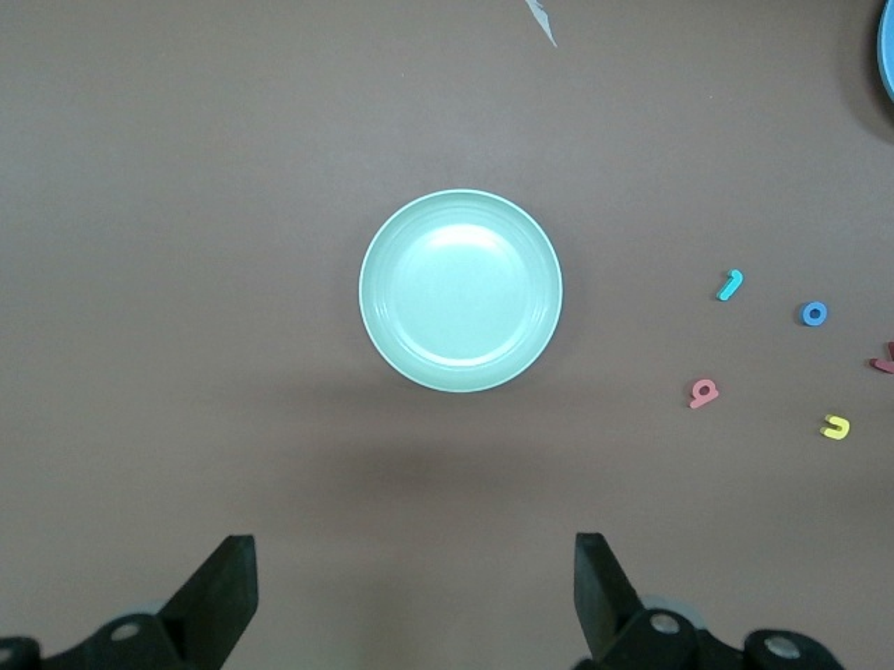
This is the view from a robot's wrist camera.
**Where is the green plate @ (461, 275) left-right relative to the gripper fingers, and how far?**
Looks like 20 millimetres to the right.

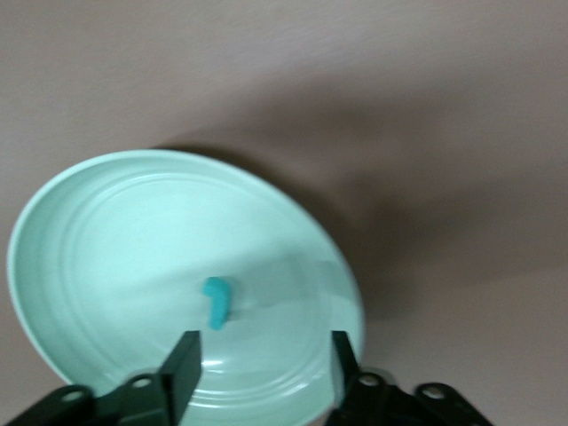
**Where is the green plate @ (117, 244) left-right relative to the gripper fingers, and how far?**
Looks like 87 millimetres to the left.

